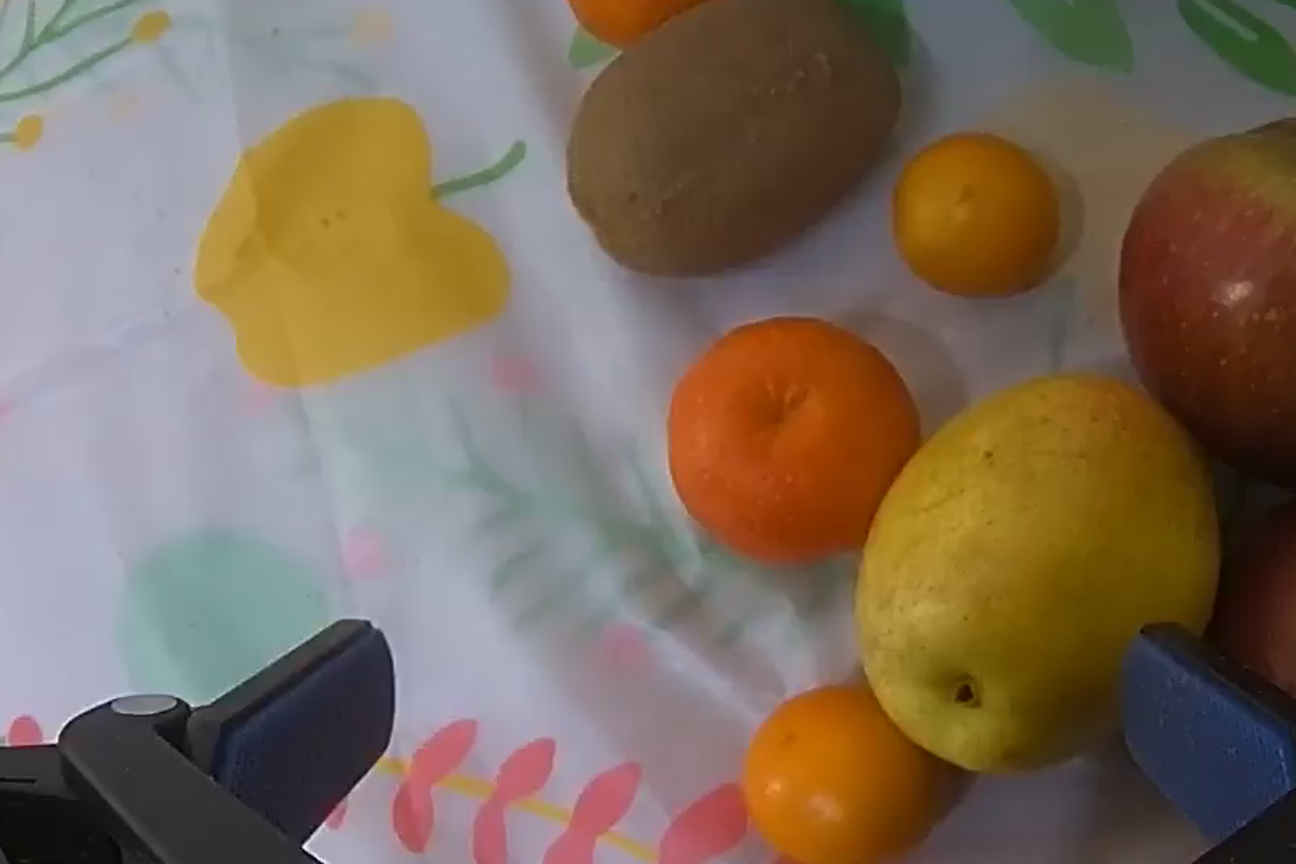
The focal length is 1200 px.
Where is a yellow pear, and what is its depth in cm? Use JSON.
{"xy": [1030, 571], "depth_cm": 15.8}
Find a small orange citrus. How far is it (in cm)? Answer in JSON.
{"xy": [846, 775], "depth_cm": 17.8}
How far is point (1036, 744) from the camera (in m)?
0.16
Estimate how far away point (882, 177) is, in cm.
24.3
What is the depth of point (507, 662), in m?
0.21
